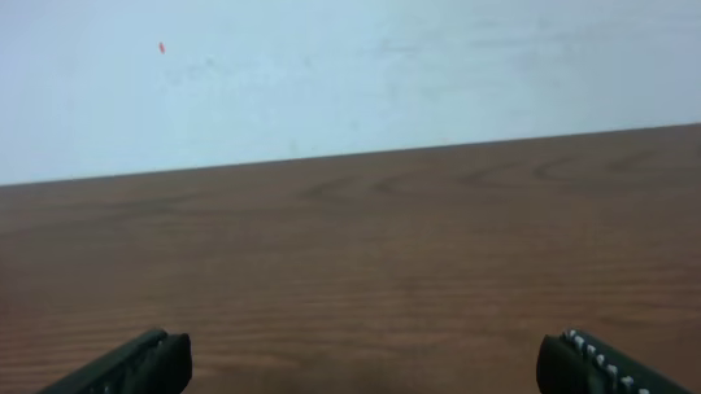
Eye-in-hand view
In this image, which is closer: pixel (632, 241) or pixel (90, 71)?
pixel (632, 241)

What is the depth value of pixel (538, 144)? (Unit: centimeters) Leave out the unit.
60.2

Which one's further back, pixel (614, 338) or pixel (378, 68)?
pixel (378, 68)

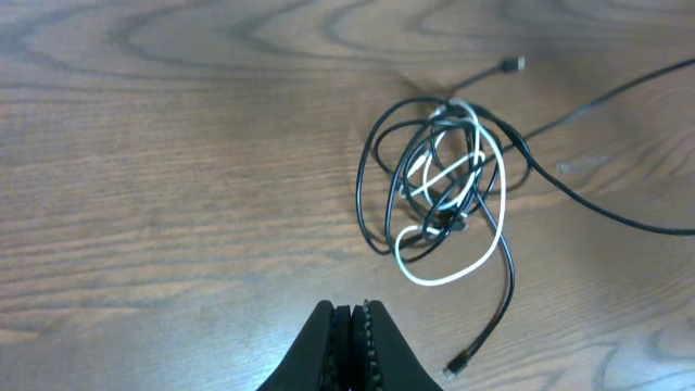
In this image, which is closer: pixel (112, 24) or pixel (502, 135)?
pixel (112, 24)

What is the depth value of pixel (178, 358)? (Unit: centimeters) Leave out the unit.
30.2

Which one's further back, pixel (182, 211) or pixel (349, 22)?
pixel (349, 22)

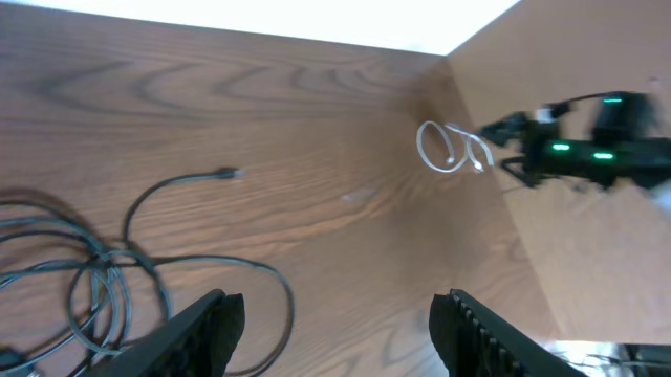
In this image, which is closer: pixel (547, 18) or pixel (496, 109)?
pixel (547, 18)

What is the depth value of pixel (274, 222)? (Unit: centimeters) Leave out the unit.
47.7

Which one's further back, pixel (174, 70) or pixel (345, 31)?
pixel (345, 31)

